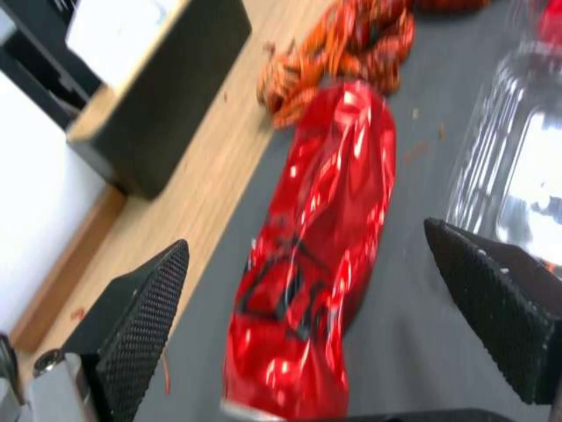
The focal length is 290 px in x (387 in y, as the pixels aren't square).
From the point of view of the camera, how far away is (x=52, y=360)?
0.215 ft

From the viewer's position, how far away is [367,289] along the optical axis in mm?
171

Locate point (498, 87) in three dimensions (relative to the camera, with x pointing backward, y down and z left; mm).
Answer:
(-172, -58, -133)

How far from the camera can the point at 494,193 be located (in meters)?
0.151

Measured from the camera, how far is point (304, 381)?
12.2 centimetres

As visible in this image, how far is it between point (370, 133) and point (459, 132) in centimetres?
6.2

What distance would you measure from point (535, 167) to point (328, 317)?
0.123 m

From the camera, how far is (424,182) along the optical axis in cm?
17.7

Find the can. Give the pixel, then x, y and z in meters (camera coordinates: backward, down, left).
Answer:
(316, 252), at (-0.147, 0.015, -0.018)

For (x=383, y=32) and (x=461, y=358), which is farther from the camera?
(x=383, y=32)

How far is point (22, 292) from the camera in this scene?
0.972 ft

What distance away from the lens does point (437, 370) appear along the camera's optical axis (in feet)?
0.459

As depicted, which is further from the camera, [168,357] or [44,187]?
[44,187]

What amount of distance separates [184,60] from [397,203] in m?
0.252

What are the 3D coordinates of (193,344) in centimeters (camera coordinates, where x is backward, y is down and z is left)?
(-21.5, 7.4, 6.6)

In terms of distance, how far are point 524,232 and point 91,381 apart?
182mm

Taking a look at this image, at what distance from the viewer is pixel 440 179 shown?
0.556 feet

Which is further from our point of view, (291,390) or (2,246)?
(2,246)
